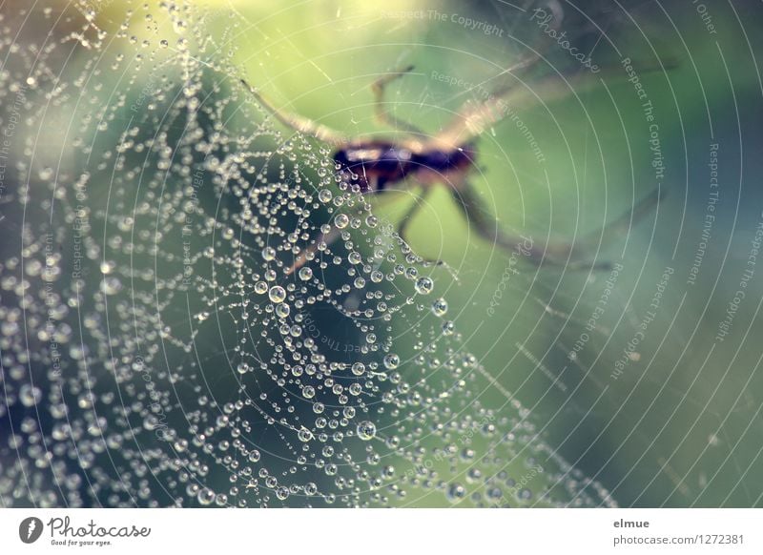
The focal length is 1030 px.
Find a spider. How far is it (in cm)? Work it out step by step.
Location: (453, 159)
Opposite edges: (241, 82), (659, 188)
Span in the image = √((659 - 241)² + (188 - 82)²) = 431 px
True span ≈ 1.7 cm
Depth = focal length × true span / span in the image = 1030 × 1.7 / 431 = 4.1 cm
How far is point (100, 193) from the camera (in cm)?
4.0
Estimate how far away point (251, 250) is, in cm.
4.0
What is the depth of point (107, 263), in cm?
4.0
